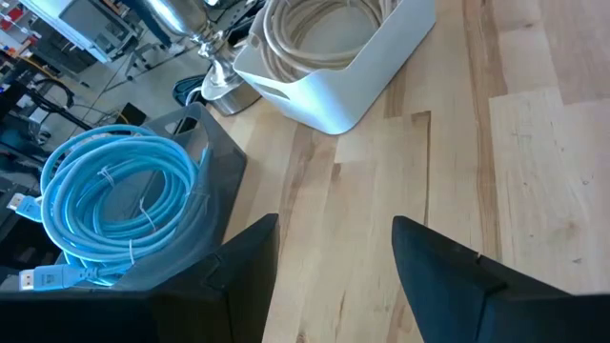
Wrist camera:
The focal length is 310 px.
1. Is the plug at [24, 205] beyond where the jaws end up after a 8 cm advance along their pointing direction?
Yep
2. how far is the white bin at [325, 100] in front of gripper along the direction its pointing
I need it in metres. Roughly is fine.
0.18 m
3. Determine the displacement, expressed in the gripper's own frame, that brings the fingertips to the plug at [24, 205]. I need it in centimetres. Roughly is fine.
Left 30 cm, down 8 cm and forward 18 cm
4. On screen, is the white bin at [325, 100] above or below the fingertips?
Above
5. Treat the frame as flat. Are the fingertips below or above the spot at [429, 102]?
Below
